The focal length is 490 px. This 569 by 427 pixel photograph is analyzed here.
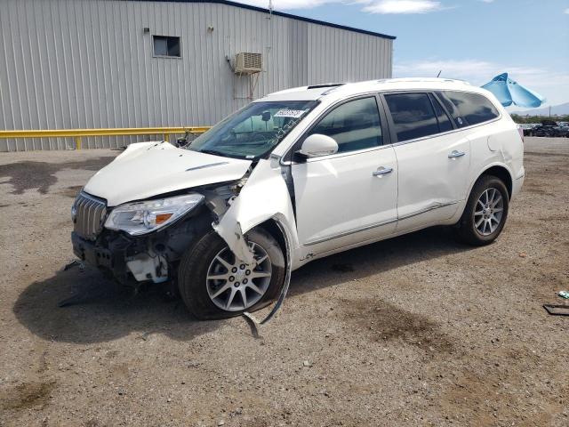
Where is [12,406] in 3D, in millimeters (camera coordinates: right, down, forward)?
(-1559, 1105, 2809)

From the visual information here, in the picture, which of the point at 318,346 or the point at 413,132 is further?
the point at 413,132

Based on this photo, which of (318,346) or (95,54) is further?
(95,54)

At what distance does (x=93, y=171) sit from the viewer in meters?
11.6

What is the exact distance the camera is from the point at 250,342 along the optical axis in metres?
3.50

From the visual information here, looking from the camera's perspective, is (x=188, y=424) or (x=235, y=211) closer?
(x=188, y=424)

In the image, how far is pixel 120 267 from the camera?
11.8 ft

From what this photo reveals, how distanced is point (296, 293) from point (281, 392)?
58.8 inches

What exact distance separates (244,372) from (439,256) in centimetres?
293

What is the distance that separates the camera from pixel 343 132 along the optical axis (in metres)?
4.39

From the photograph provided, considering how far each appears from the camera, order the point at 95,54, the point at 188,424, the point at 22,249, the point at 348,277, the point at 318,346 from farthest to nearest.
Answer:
the point at 95,54 > the point at 22,249 > the point at 348,277 > the point at 318,346 > the point at 188,424

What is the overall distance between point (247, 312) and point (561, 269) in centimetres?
320

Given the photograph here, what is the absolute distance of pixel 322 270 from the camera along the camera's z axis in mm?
4906

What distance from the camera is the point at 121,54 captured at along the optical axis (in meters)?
17.1

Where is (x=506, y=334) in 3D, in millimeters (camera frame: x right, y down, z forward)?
(1612, 882, 3555)

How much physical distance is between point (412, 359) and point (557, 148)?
60.9 ft

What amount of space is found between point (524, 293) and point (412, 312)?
113 centimetres

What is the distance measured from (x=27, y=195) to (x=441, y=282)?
7.30 meters

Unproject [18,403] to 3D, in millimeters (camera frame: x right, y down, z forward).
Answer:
(-1541, 1099, 2832)

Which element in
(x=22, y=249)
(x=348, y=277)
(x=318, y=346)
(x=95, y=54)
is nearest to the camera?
(x=318, y=346)

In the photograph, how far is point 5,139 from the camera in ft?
51.6

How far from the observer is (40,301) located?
13.9ft

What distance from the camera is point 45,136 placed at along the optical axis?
624 inches
